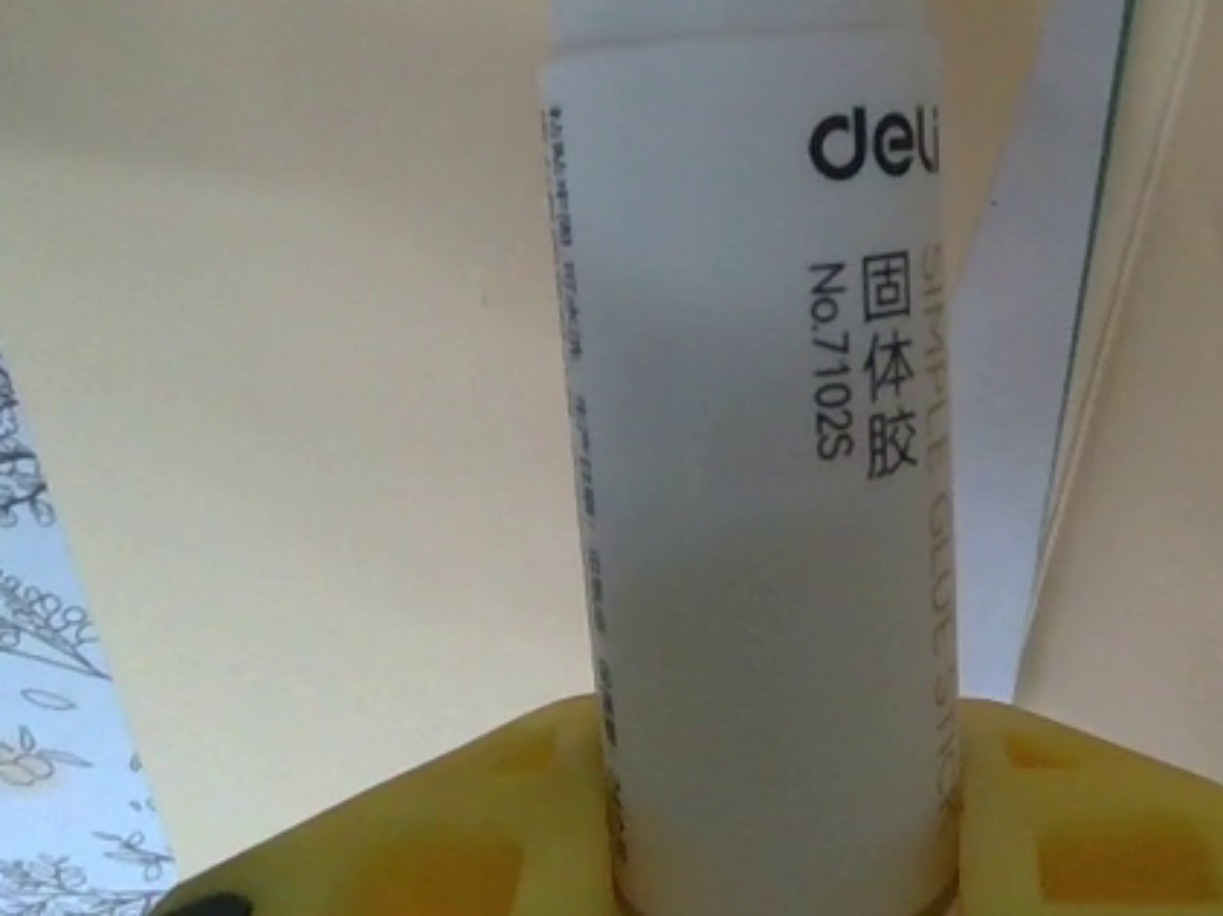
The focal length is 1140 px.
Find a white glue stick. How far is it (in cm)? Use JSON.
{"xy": [743, 76], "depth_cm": 6.0}
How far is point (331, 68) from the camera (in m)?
0.095
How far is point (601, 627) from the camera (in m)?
0.072
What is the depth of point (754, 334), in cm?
6.3
